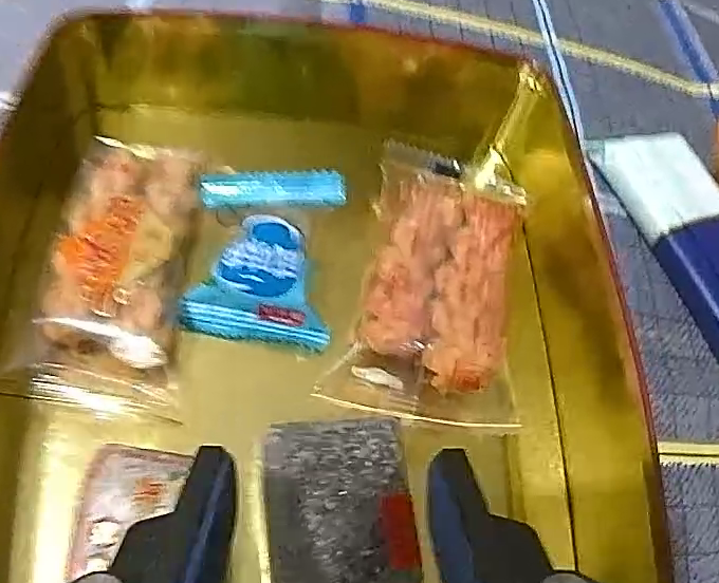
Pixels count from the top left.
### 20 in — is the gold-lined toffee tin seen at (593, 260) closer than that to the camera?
Yes.

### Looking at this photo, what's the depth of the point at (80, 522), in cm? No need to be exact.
14 cm.

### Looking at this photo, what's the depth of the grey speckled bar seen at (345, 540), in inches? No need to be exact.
6 in.

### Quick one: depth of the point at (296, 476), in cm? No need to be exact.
15 cm.

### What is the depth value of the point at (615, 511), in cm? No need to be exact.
16 cm.

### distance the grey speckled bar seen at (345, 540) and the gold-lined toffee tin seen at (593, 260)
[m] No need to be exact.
0.11 m.

